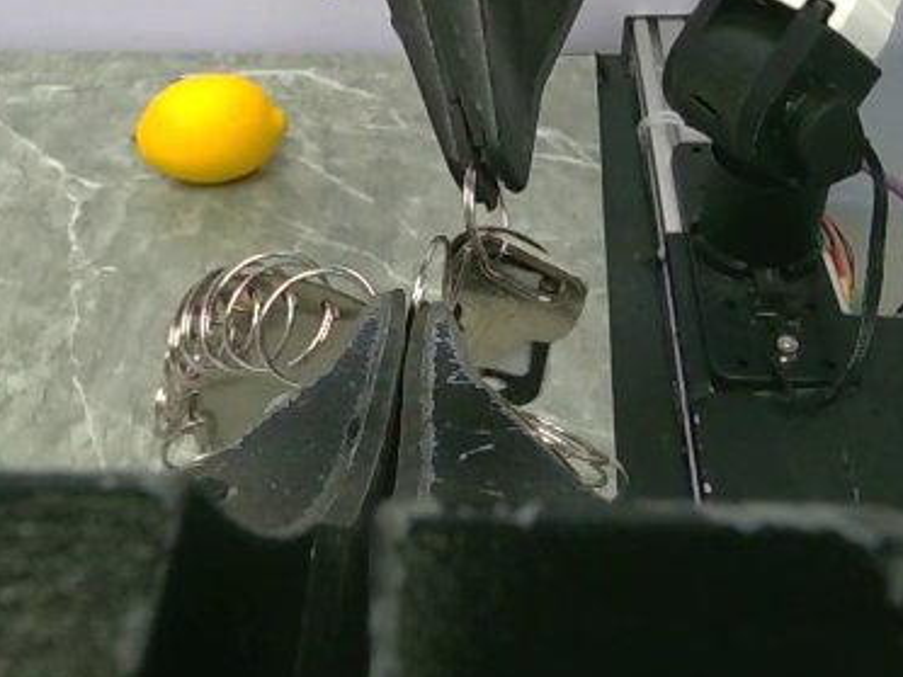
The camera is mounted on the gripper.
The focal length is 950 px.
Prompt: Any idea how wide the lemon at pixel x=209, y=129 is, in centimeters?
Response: approximately 8.9 cm

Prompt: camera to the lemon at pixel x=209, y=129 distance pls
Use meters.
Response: approximately 0.569 m

